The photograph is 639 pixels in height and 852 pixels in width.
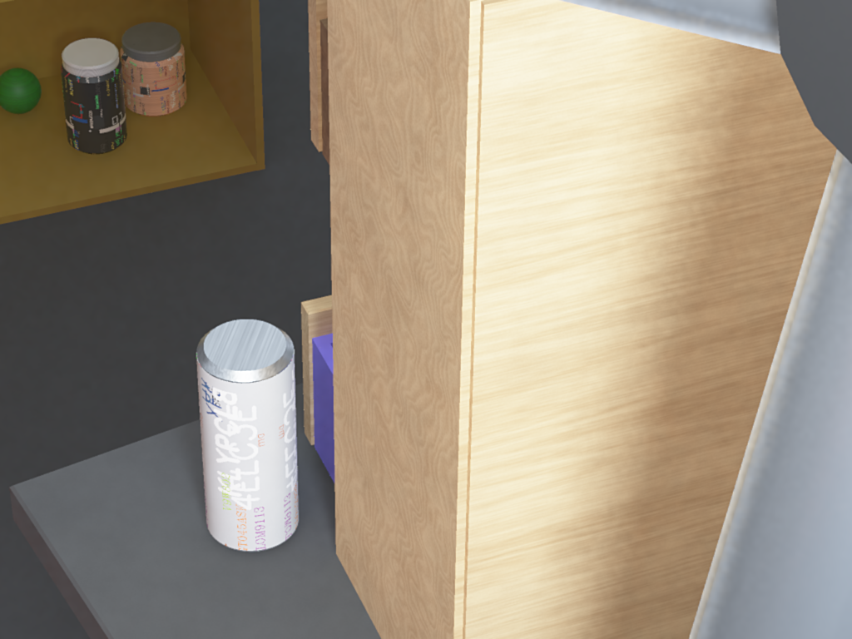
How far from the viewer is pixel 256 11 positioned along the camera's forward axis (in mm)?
2835

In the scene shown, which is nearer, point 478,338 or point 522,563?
point 478,338

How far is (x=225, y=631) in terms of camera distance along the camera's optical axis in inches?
53.68

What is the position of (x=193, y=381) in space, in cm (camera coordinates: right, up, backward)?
(-25.0, -6.7, -266.2)

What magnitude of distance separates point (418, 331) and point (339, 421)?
7.32 inches

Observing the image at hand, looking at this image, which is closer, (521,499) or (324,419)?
(521,499)

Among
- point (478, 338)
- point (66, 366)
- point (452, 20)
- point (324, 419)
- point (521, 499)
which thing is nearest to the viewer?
point (452, 20)

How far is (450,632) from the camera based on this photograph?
123.1cm

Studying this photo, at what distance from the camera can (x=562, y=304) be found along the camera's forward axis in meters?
1.115

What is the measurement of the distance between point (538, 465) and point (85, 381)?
154.6 cm

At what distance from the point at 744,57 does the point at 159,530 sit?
0.517 m

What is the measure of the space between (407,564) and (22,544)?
49.29 inches

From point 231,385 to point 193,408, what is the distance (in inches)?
51.43

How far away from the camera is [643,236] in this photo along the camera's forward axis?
110.9 cm

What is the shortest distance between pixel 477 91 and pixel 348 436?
345 mm

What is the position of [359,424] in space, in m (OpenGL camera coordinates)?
(-0.035, -0.055, -1.304)

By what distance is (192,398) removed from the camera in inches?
103.96

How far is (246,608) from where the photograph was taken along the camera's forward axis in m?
1.377

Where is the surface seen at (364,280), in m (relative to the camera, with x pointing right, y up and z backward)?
(-0.030, 0.019, -1.232)

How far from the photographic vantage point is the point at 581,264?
3.624 feet

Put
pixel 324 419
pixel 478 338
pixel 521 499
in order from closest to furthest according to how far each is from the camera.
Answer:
pixel 478 338 → pixel 521 499 → pixel 324 419

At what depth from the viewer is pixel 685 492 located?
1.224 metres
